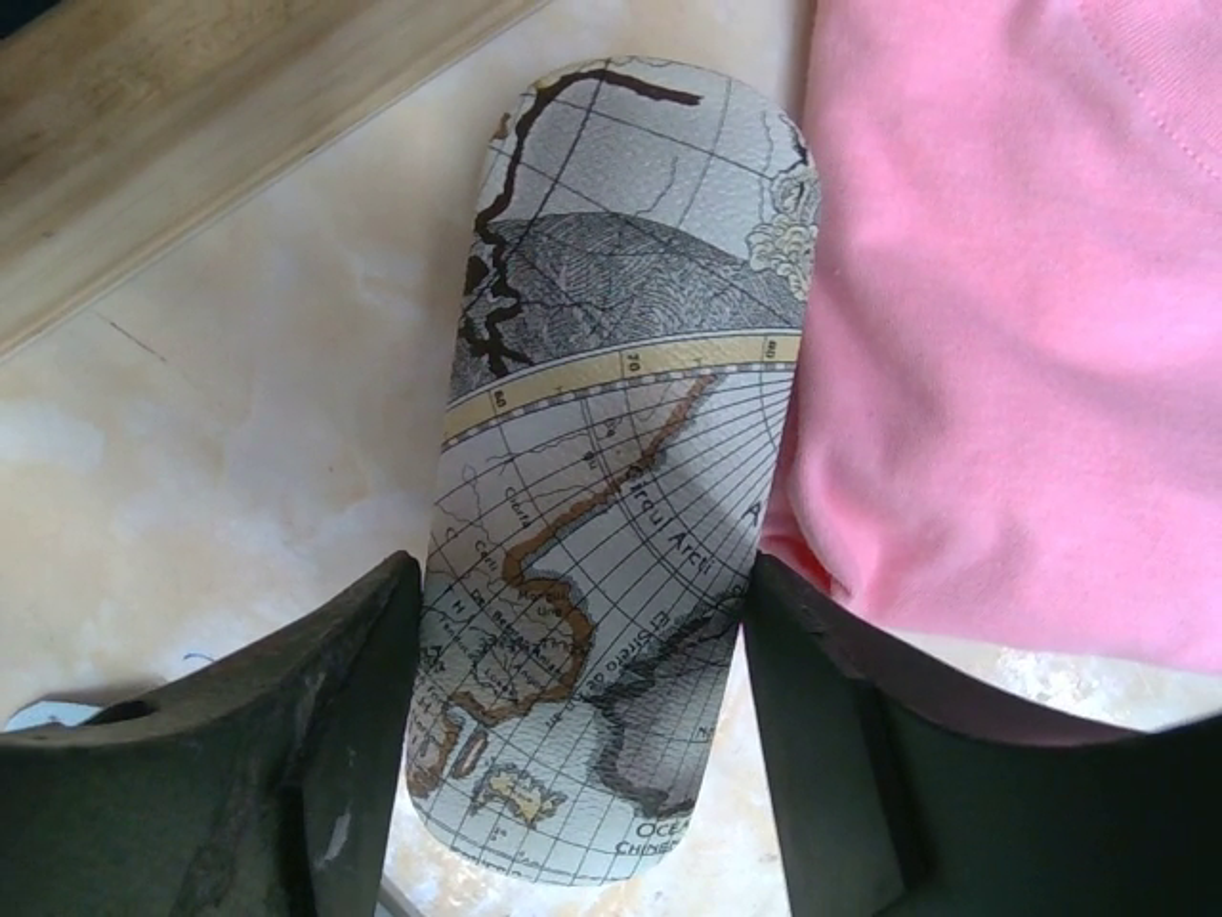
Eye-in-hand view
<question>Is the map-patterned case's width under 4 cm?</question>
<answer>No</answer>
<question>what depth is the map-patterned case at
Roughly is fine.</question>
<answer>About 12 cm.</answer>
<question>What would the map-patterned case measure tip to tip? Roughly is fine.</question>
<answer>Estimated 15 cm.</answer>
